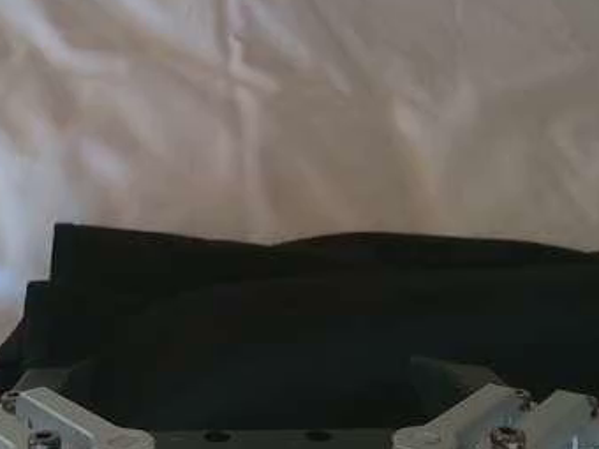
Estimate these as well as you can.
Q1. depth of the surface at column 363, row 173
1) 75.3 cm
2) 18.1 cm
3) 8.9 cm
4) 36.9 cm
A1. 4) 36.9 cm

Q2. Could you work out the distance between the surface at column 85, row 191 and the surface at column 464, row 104?
1) 100.1 cm
2) 25.3 cm
3) 50.3 cm
4) 12.7 cm
A2. 2) 25.3 cm

Q3. Is it the case that the surface at column 150, row 254 lies farther from the camera than the surface at column 464, row 104?
1) No
2) Yes
A3. 1) No

Q4. So how far away from us is the surface at column 150, row 99 in this picture?
1) 157.3 cm
2) 35.6 cm
3) 74.9 cm
A4. 2) 35.6 cm

Q5. Camera-to-surface at column 258, row 46 range?
1) 85.2 cm
2) 171.3 cm
3) 42.3 cm
4) 344.6 cm
A5. 3) 42.3 cm

Q6. the depth at the surface at column 476, row 90?
1) 46.7 cm
2) 82.7 cm
3) 26.4 cm
4) 146.6 cm
A6. 1) 46.7 cm

Q7. What's the length of the vector from the surface at column 363, row 173 to the surface at column 476, row 90?
1) 26.3 cm
2) 49.1 cm
3) 14.1 cm
A7. 3) 14.1 cm

Q8. What's the camera's distance to the surface at column 85, row 191?
1) 53.1 cm
2) 31.1 cm
A8. 2) 31.1 cm

